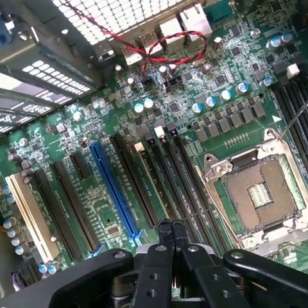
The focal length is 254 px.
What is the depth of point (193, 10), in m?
0.186
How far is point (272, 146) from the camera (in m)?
0.214
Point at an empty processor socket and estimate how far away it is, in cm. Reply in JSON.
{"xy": [260, 192], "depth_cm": 22.1}
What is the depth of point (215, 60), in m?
0.215
